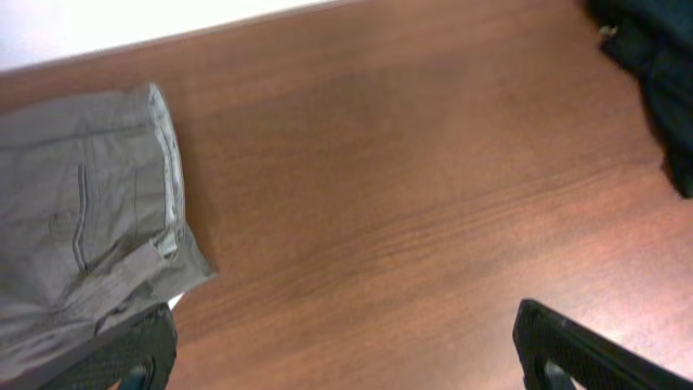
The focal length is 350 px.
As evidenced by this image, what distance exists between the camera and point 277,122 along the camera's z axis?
19.07 inches

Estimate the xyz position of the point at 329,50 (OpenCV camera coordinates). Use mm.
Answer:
(-28, -221, 535)

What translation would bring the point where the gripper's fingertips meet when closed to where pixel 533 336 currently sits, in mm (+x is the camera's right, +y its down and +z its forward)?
(47, 1, -8)

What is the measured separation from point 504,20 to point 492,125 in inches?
8.42

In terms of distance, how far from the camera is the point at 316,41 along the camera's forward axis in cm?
53.8

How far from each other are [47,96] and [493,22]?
26.69 inches

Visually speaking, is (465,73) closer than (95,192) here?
No

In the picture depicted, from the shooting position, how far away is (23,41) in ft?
1.49

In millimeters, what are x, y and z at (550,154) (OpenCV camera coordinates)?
(291, -59, 503)

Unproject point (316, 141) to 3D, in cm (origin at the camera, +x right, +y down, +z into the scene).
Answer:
(-4.3, -7.4, 48.0)

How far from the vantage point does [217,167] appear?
45.5cm

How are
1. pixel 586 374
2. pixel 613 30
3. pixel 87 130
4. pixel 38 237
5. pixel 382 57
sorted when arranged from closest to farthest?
pixel 586 374
pixel 38 237
pixel 87 130
pixel 382 57
pixel 613 30

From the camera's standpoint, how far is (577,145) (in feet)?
1.68

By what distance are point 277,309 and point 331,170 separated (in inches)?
7.28

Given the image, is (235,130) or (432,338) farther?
(235,130)

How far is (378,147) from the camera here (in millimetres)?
483

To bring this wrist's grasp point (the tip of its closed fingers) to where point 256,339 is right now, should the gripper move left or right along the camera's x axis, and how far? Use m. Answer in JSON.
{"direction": "left", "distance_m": 0.101}

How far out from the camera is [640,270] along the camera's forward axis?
451 mm

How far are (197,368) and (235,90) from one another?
357mm

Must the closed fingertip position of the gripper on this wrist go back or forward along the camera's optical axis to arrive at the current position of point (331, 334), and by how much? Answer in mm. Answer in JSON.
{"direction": "forward", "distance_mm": 300}

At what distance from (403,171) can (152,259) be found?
0.31 metres

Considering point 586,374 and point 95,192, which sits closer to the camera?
point 586,374

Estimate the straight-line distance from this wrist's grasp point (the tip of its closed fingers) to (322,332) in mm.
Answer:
325

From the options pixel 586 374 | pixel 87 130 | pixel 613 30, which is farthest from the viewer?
pixel 613 30

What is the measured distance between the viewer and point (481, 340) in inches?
15.97

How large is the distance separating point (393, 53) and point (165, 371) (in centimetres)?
53.7

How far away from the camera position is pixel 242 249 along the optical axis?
421 millimetres
